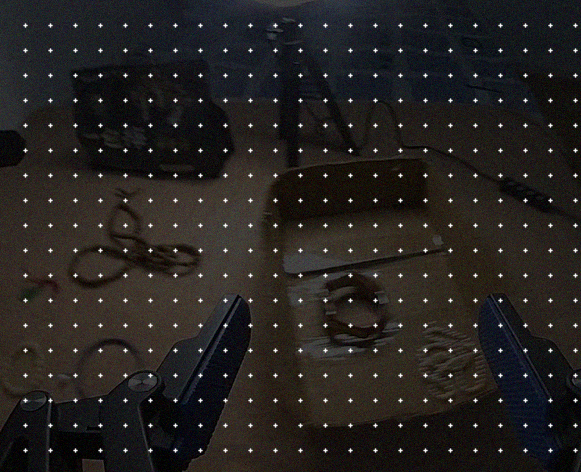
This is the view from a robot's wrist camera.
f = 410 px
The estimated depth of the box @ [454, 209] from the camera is 0.354 meters.
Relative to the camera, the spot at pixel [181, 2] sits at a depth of 1.095 meters.
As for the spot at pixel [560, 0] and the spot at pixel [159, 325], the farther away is the spot at pixel [560, 0].
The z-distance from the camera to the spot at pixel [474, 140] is 0.531 meters.
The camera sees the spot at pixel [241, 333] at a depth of 0.113 meters.
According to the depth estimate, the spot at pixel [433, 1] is 1.234 meters from the camera.
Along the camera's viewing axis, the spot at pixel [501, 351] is 0.090 meters out.
